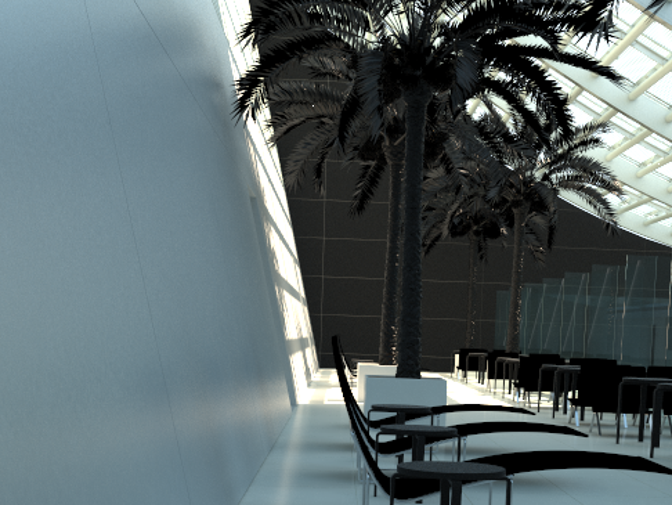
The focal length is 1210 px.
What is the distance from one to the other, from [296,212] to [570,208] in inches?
352

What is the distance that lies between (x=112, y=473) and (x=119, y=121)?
8.30 feet

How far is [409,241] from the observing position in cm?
1538

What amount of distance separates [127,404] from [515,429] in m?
5.17

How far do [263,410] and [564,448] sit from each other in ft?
11.3

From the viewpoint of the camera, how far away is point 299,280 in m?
35.9

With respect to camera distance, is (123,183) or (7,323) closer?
(7,323)

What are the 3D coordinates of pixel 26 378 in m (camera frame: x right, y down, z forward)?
(-0.87, 0.35, 3.42)

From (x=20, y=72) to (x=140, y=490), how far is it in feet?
5.21

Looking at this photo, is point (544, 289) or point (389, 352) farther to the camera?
point (544, 289)

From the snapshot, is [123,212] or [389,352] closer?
[123,212]

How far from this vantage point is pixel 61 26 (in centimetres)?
527

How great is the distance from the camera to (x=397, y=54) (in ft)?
51.3

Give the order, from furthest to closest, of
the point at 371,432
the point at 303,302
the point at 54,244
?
the point at 303,302, the point at 371,432, the point at 54,244

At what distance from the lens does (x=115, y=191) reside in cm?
571

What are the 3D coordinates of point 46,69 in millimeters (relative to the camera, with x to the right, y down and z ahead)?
(-1067, -654, 4732)

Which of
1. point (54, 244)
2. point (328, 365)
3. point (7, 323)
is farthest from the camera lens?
point (328, 365)

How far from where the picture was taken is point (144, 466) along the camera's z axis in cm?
489

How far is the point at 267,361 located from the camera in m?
14.0

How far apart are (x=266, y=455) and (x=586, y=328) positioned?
15955 mm

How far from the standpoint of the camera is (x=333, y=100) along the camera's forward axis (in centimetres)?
2084

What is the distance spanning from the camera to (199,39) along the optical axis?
13614 mm

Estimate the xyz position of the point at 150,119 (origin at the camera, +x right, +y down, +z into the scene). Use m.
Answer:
(-1.12, -0.77, 7.62)
